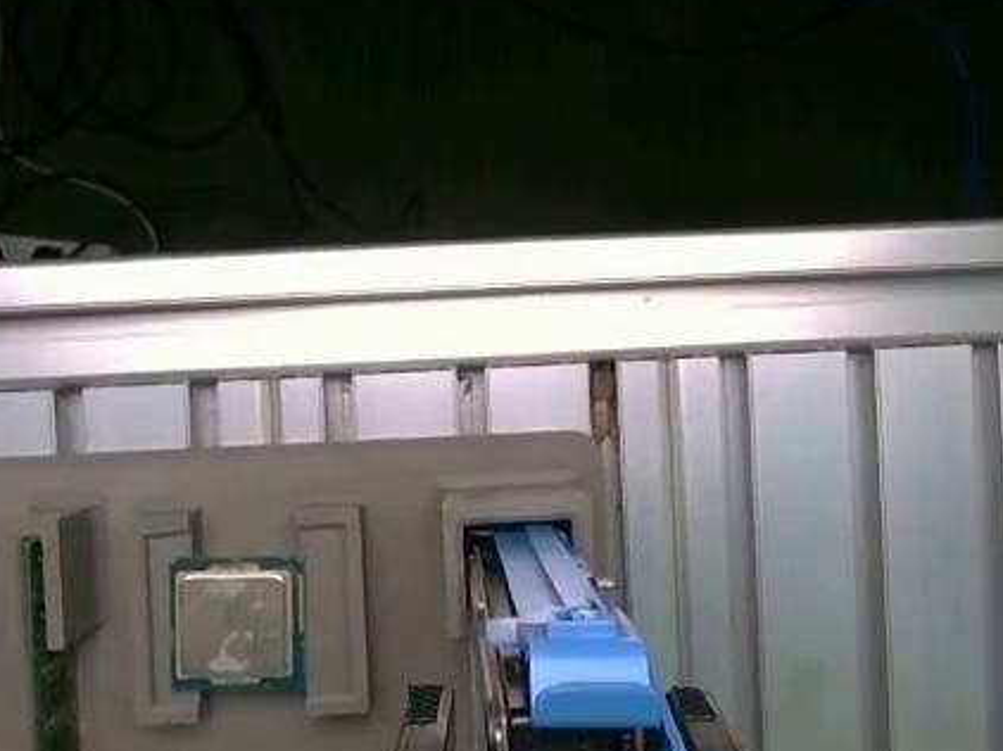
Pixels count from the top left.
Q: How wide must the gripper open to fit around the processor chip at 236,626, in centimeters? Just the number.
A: 3.7
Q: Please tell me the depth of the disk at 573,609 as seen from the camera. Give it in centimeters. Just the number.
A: 16.4
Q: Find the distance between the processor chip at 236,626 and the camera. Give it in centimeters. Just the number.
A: 26.0
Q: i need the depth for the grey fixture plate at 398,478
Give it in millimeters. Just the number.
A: 274
